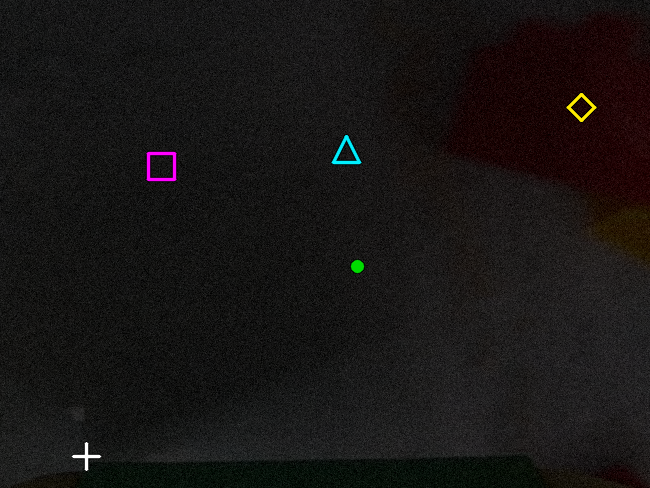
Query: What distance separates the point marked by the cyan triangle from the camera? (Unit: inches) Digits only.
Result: 4.4
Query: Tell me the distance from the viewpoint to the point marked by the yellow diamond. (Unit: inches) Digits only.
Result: 3.5
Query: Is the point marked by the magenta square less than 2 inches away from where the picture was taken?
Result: No.
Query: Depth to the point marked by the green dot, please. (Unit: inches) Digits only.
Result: 4.7
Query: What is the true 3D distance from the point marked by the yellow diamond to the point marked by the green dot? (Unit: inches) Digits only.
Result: 1.9
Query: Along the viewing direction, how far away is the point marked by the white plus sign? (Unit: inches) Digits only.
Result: 4.4
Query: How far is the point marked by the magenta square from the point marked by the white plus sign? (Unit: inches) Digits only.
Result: 2.1
